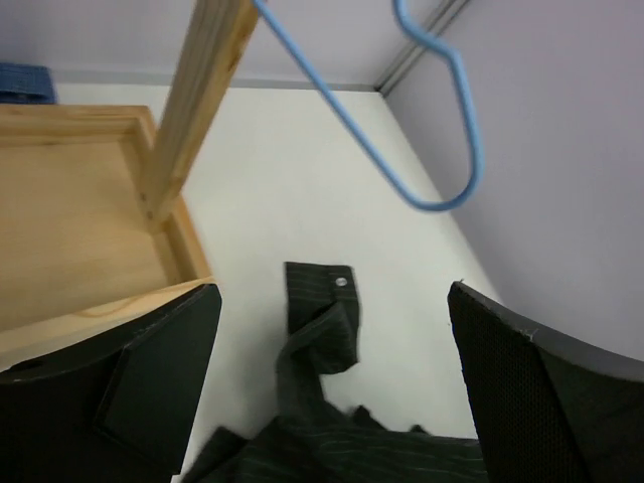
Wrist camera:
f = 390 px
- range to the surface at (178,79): 30.0 cm
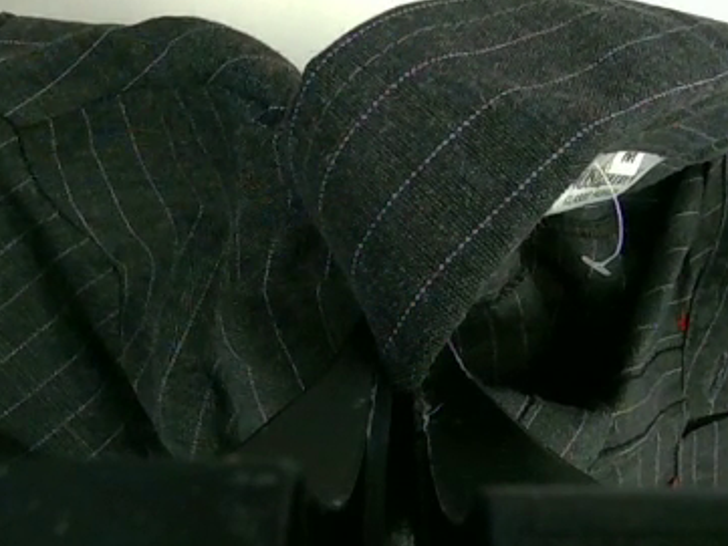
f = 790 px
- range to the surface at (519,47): 12.9 cm
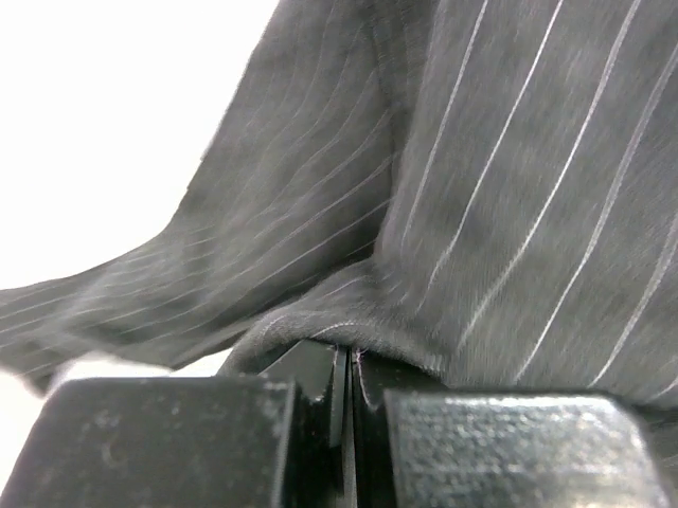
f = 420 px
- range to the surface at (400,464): 3.1 cm
